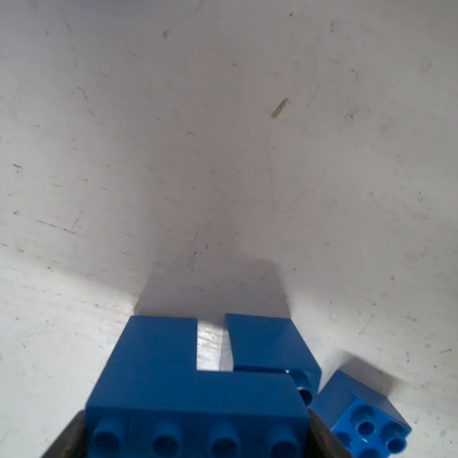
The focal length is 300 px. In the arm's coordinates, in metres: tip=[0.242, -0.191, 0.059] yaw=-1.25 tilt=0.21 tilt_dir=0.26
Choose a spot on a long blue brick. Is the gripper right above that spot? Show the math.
Long blue brick: at (184, 390)
Spot straight below the gripper: (193, 422)
Gap right in the picture: about -0.003 m
Gap up in the picture: about 0.016 m
Picture right, in the arm's axes = (cos(yaw), sin(yaw)) = (cos(-1.25), sin(-1.25)) = (0.315, -0.949)
Picture up, in the arm's axes = (-sin(yaw), cos(yaw)) = (0.949, 0.315)
Move = gap right * picture right + gap up * picture up = -0.003 * (0.315, -0.949) + 0.016 * (0.949, 0.315) = (0.014, 0.008) m
New position = tip + move = (0.242, -0.191) + (0.014, 0.008) = (0.256, -0.183) m
Length of the move = sqrt(0.014^2 + 0.008^2) = 0.016 m
Lined up (within 0.02 m)? 0.016 < 0.02, so yes
